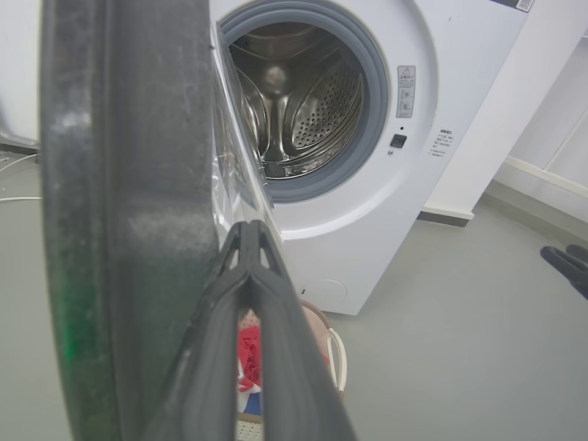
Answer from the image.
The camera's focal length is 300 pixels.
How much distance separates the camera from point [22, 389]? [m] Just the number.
0.471

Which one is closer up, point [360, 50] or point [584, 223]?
point [360, 50]

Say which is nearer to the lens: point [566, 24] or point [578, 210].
point [566, 24]

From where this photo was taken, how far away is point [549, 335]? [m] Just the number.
0.970

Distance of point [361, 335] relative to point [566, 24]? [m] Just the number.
1.166

